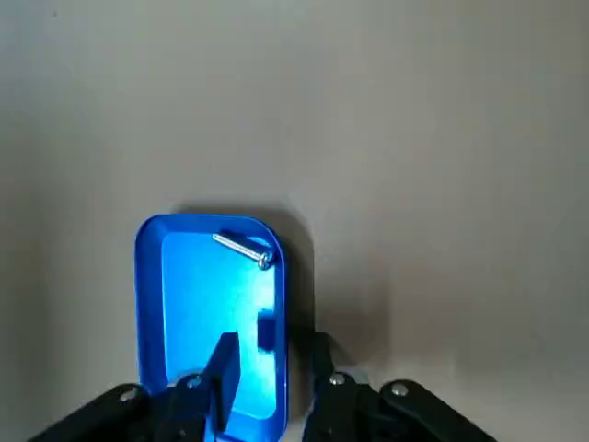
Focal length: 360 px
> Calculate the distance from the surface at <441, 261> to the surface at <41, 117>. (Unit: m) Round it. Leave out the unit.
0.26
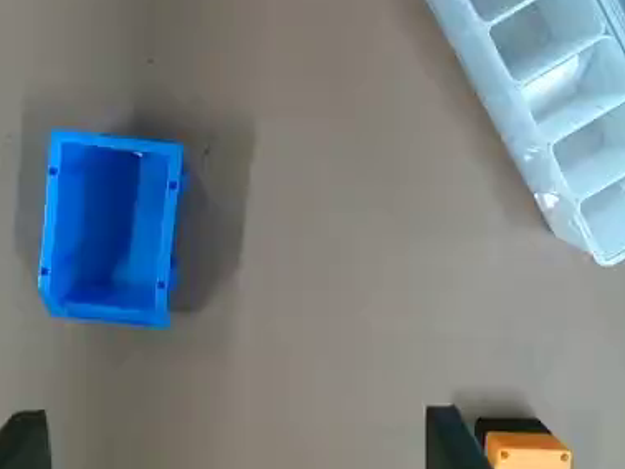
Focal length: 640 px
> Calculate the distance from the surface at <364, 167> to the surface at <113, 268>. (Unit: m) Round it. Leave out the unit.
0.27
